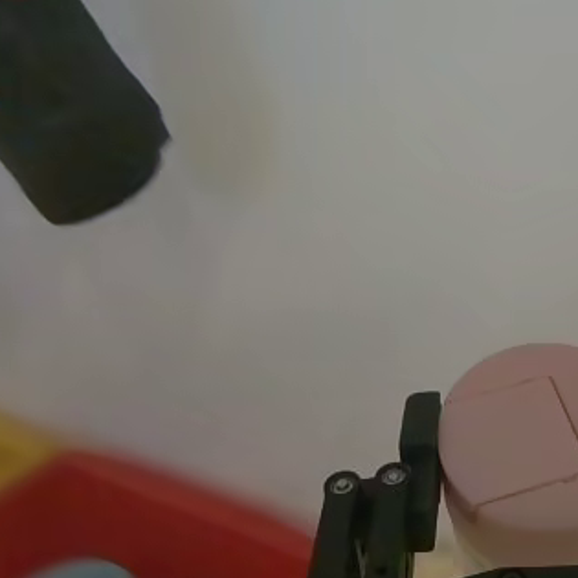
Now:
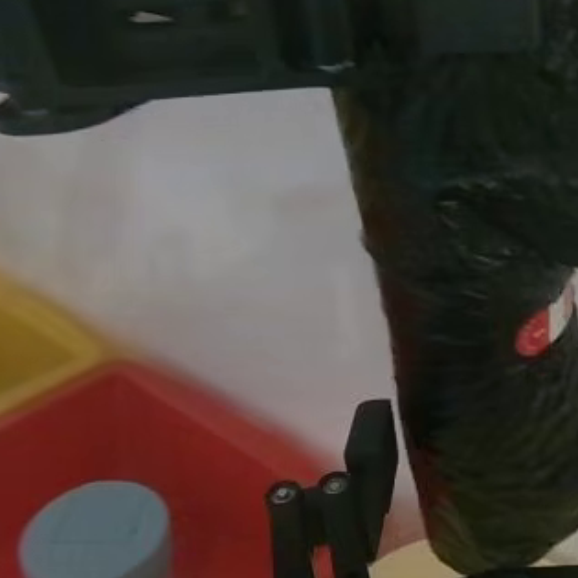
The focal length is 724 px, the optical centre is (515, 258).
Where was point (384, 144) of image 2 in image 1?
moved
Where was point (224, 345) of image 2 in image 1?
[169, 422]
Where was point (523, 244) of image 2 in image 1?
moved
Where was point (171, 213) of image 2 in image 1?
[105, 305]
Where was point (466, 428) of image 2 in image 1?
moved
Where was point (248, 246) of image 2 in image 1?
[182, 326]
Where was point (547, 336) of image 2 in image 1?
moved
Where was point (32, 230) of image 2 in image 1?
out of view
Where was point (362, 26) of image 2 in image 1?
moved
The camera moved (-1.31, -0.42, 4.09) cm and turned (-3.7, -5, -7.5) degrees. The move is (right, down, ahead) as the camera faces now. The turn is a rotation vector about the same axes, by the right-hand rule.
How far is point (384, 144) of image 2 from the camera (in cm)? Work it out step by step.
In image 1: it moved, so can't triangulate
Depth ≈ 11.5 cm
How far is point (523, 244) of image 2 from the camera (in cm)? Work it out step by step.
In image 1: it moved, so can't triangulate
Depth ≈ 12.6 cm
